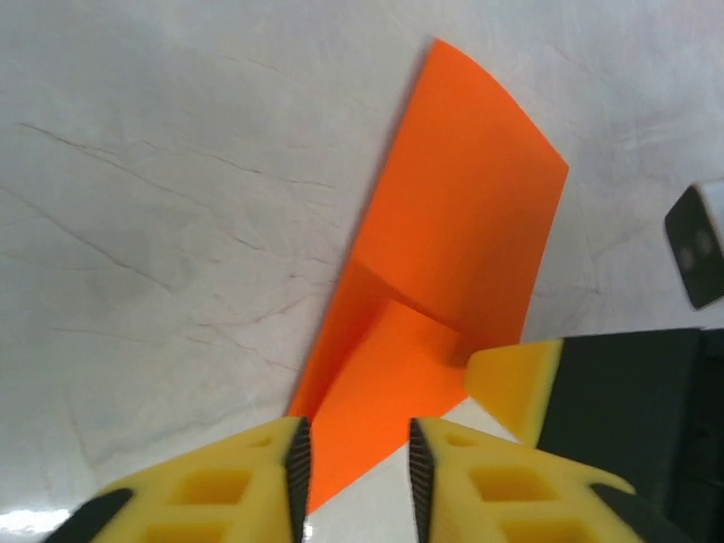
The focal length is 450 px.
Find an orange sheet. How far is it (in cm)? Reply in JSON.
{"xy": [438, 277], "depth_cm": 18.0}
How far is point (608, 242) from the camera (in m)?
0.240
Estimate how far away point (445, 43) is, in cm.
17.9
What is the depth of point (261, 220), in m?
0.143
